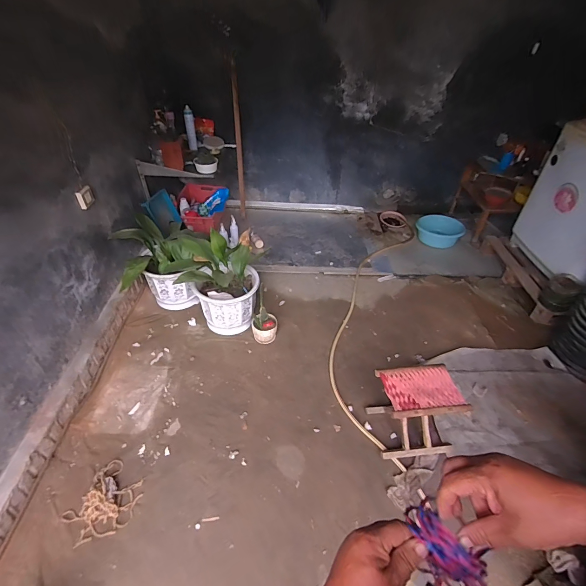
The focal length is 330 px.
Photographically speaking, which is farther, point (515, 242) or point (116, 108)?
point (515, 242)

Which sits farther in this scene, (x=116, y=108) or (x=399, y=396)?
(x=116, y=108)

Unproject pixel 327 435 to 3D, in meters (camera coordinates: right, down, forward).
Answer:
(0.154, 0.640, 1.466)

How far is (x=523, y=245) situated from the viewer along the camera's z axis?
221.6cm

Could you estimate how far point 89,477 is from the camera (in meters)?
1.334

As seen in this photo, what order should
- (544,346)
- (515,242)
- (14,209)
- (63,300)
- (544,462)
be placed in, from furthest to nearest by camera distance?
(515,242)
(544,346)
(63,300)
(544,462)
(14,209)

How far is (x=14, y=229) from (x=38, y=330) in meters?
0.405

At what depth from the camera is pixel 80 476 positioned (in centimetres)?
132.9

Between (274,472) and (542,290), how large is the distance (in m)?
1.835

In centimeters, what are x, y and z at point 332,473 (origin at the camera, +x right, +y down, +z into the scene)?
(16.1, 74.0, 133.3)

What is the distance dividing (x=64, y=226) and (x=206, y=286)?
2.397ft

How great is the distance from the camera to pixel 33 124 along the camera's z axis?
1.234 m

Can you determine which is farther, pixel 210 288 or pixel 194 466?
pixel 210 288

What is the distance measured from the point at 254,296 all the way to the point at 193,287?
33.5cm

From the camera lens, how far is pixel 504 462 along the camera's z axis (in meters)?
0.342

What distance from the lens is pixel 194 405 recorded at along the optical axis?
158.2 centimetres

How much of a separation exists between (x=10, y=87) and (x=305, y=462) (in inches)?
69.82

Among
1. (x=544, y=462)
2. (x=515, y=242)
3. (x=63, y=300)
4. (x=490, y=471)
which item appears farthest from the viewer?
(x=515, y=242)

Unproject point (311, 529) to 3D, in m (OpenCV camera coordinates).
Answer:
(0.069, 0.862, 1.188)

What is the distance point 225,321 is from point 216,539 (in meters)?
0.977

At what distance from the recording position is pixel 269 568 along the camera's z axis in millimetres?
1113

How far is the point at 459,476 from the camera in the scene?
13.71 inches

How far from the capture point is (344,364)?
5.712 ft
